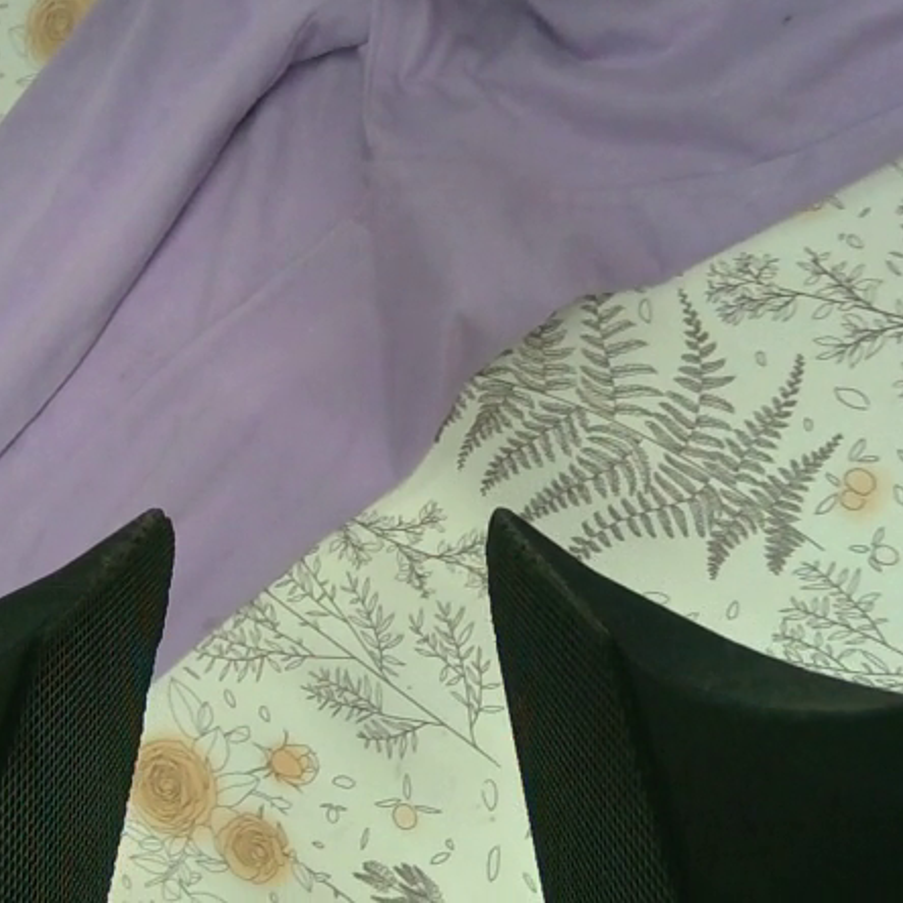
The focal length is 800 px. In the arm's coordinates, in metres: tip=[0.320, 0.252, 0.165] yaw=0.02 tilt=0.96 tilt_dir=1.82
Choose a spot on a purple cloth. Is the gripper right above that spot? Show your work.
Purple cloth: at (326, 159)
Going straight down, the gripper lands at: (457, 499)
Error right in the image ≈ -0.049 m
Error up in the image ≈ 0.130 m
Image right, in the arm's axes = (cos(yaw), sin(yaw)) = (cos(0.02), sin(0.02)) = (1.000, 0.020)
Image up, in the arm's axes = (-sin(yaw), cos(yaw)) = (-0.020, 1.000)
Move = error right · image right + error up · image up = -0.049 · (1.000, 0.020) + 0.130 · (-0.020, 1.000) = (-0.052, 0.129) m
Target = tip + move = (0.320, 0.252) + (-0.052, 0.129) = (0.268, 0.381) m
Distance to move = √((-0.052)² + 0.129²) = 0.139 m
Lined up (within 0.02 m)? 0.139 ≥ 0.02, so no
